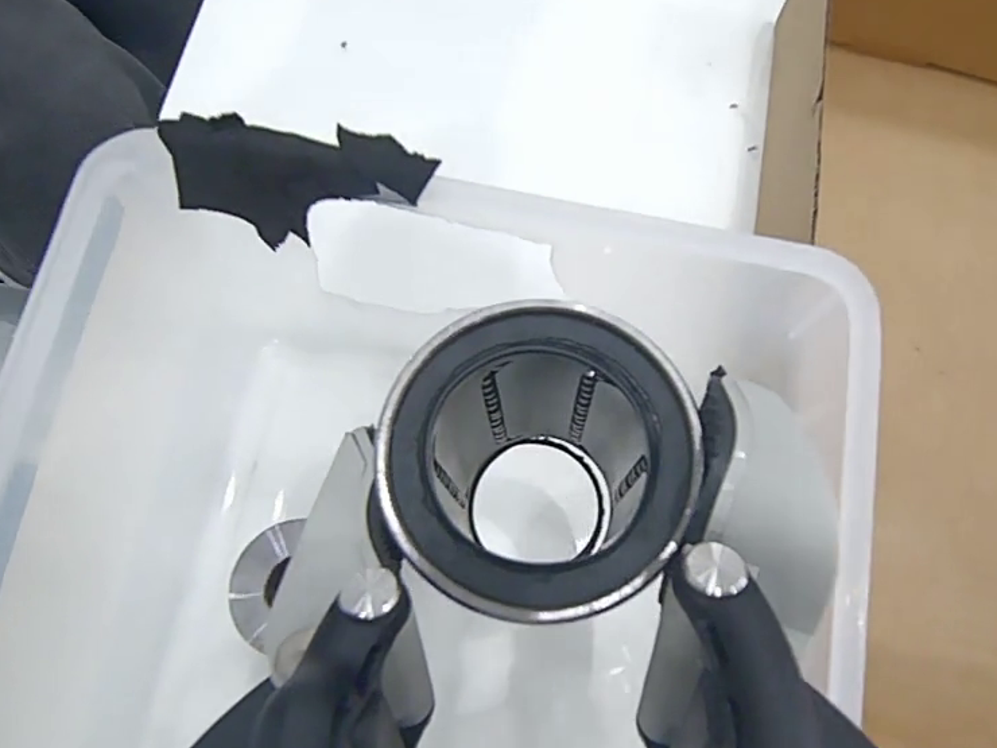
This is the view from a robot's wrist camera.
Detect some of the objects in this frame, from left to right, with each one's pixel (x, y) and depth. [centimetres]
- metal ring: [256, 573], 17.5 cm
- black tape: [271, 179], 15.8 cm

